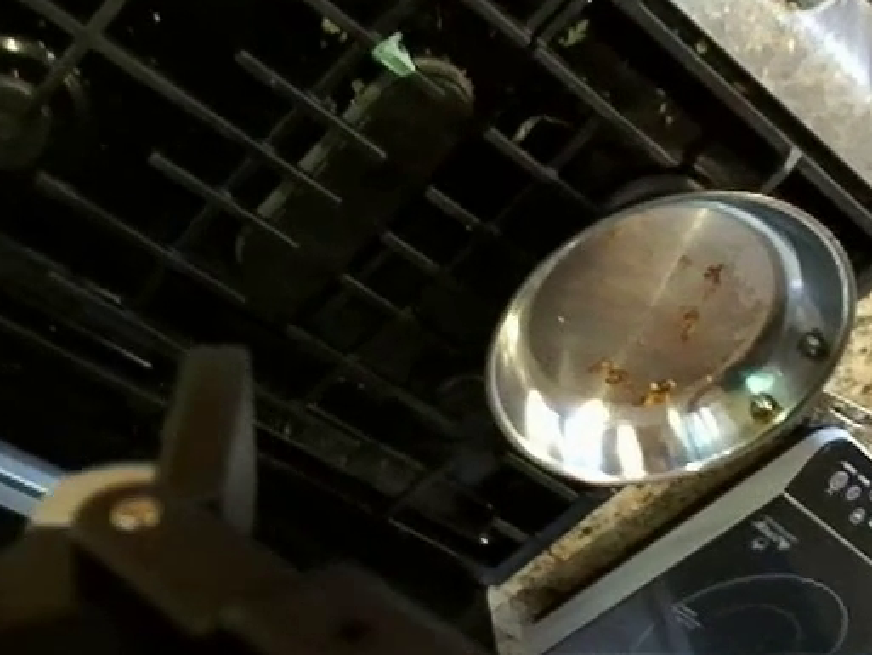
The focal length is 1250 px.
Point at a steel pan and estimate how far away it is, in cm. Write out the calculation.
Pixel: (668, 318)
Edges: (486, 365), (853, 312)
Apparent span = √((853 − 486)² + (365 − 312)²) = 371 px
Physical span ≈ 26.8 cm
Depth = focal length × physical span ÷ apparent span = 1250 × 26.8 ÷ 371 = 90.3 cm
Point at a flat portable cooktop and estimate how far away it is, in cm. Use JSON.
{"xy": [760, 608], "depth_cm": 113.7}
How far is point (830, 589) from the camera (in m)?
1.123
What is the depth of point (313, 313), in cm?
91.4
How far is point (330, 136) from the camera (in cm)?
82.2
